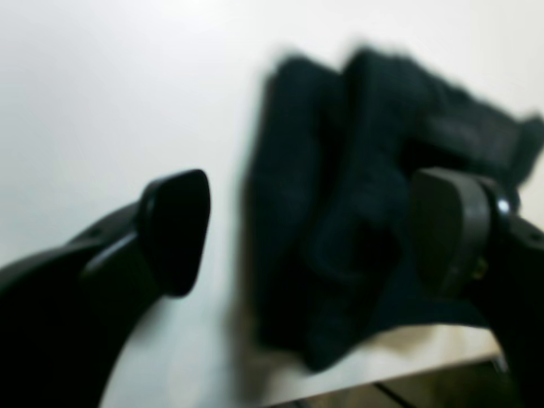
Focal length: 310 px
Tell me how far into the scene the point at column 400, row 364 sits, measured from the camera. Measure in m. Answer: ~0.228 metres
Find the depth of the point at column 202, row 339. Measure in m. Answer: ~0.153 metres
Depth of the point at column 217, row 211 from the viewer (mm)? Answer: ~151 millimetres
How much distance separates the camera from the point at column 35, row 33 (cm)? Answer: ~11.7 centimetres
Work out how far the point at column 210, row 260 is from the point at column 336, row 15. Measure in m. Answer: ~0.151 metres
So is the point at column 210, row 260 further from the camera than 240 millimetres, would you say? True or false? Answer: false
